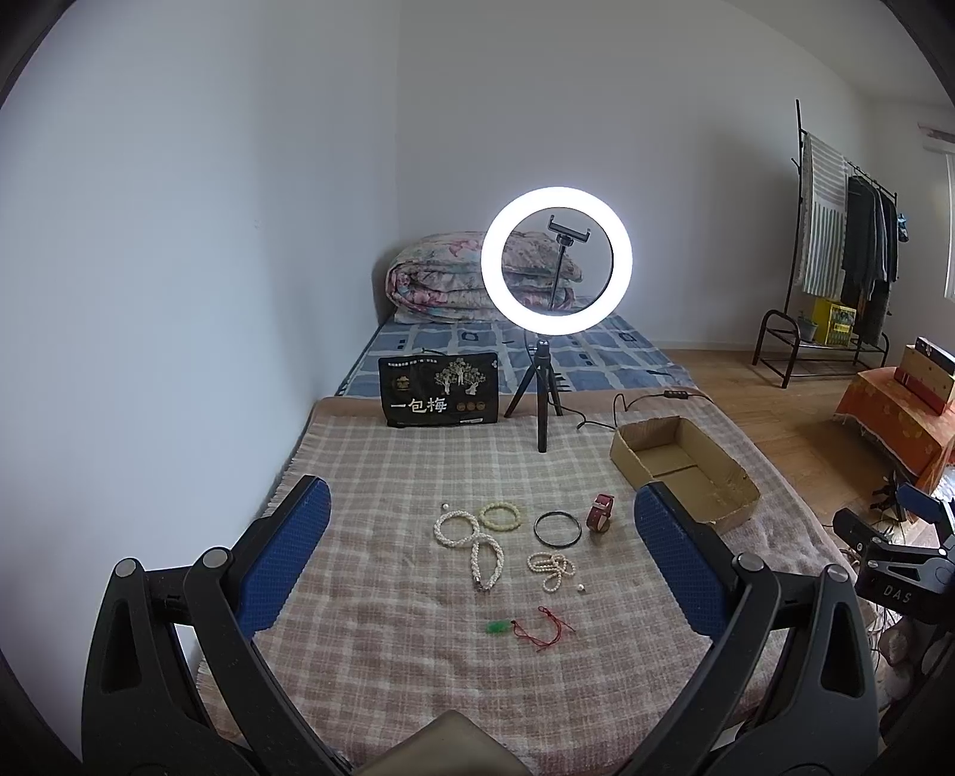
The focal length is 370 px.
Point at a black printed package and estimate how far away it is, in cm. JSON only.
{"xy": [439, 391], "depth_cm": 73.2}
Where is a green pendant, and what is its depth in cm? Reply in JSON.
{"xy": [496, 627], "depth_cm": 36.5}
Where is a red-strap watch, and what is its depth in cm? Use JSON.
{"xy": [601, 512], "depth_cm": 47.3}
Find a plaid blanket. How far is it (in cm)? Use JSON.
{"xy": [370, 472], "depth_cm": 61.4}
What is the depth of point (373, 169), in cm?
117.2
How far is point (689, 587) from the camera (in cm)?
7.1
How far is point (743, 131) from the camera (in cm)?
137.8
